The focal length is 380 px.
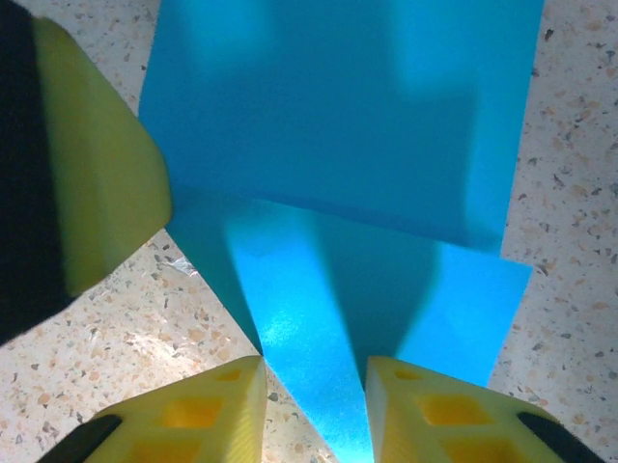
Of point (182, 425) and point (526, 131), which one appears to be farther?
point (526, 131)

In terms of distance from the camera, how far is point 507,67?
0.351 feet

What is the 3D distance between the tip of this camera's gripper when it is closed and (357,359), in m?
0.015

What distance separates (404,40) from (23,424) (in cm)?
16.9

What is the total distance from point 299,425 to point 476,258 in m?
0.071

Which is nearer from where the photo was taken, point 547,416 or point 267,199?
point 547,416

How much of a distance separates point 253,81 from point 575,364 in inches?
4.84

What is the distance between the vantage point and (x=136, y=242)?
2.43 inches

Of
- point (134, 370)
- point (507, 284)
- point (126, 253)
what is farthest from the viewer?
point (134, 370)

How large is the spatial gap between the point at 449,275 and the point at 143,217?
0.074 meters

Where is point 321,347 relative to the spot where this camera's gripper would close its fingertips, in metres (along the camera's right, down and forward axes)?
(0.002, -0.004, 0.010)

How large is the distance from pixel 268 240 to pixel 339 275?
0.021 meters

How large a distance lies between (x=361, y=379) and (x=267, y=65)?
94mm

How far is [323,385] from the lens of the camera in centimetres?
10.5

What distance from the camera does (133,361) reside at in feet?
0.392

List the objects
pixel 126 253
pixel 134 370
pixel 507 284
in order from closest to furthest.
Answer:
pixel 126 253 → pixel 507 284 → pixel 134 370

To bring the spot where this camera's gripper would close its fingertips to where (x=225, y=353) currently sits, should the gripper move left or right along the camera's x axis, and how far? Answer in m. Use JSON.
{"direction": "left", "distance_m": 0.028}

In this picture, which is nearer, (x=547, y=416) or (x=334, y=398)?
(x=547, y=416)

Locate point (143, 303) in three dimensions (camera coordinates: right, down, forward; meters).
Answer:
(-0.053, 0.022, 0.120)

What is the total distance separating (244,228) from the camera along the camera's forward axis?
10.2cm

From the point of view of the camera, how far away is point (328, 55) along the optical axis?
0.356 feet

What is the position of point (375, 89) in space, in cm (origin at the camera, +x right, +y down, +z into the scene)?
(1.8, -4.2, 10.8)

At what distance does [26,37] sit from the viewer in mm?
44

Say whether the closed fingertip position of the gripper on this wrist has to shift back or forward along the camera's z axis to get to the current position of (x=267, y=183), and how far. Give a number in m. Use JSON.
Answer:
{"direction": "forward", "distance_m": 0.019}

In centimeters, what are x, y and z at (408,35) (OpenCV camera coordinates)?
(2.8, -5.7, 10.6)

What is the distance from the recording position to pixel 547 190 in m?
0.108

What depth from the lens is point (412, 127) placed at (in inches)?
4.21
